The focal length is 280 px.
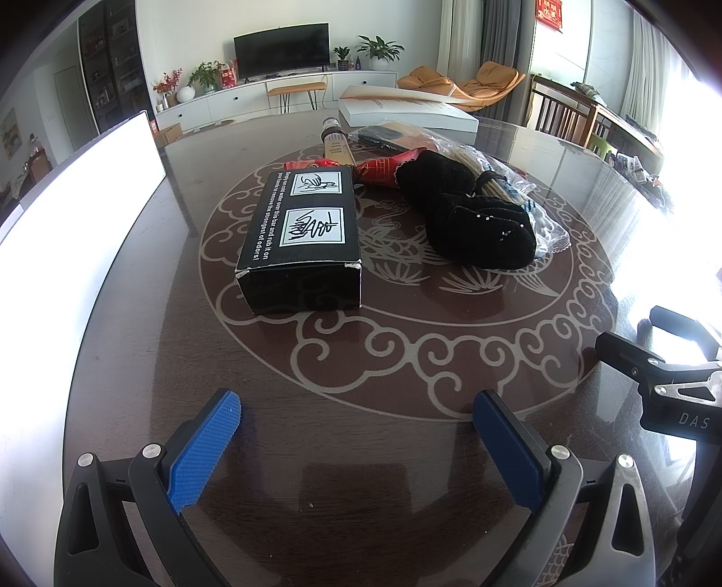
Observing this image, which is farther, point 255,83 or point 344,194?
point 255,83

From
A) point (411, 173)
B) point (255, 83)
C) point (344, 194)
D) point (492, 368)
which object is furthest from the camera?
point (255, 83)

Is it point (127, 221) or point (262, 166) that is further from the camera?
point (262, 166)

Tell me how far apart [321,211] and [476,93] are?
2.369 meters

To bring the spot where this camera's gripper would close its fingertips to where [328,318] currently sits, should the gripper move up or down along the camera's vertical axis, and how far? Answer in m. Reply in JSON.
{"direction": "up", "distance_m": 0.032}

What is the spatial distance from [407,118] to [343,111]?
11.3 cm

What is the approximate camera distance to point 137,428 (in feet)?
0.348

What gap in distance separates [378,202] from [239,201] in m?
0.123

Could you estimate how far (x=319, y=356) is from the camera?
13.5cm

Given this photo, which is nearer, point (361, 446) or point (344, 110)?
point (361, 446)

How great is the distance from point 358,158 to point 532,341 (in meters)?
0.249

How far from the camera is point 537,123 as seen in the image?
1.704 metres

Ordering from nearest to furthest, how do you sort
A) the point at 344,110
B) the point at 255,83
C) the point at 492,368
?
1. the point at 492,368
2. the point at 344,110
3. the point at 255,83

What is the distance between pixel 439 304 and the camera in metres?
0.153

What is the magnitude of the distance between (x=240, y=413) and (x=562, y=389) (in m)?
0.168

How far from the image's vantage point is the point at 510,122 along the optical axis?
1870 millimetres

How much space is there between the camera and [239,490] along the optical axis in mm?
95

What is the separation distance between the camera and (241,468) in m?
0.101

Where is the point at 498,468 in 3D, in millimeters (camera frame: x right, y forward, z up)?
(53, 81, -57)

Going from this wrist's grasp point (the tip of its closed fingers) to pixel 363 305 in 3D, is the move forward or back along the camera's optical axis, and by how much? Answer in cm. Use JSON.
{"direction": "forward", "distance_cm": 2.2}

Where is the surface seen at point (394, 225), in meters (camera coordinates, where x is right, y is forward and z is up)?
(0.029, 0.195, 0.063)

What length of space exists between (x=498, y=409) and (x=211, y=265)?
188mm

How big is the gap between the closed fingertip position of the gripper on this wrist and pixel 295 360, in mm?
31

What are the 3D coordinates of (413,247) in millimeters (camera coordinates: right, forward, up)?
(40, 181, 44)

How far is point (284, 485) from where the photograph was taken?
98 mm

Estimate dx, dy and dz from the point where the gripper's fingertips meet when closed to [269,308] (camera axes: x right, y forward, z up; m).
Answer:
(-0.045, 0.014, 0.037)

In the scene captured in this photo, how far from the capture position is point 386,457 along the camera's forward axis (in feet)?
0.349
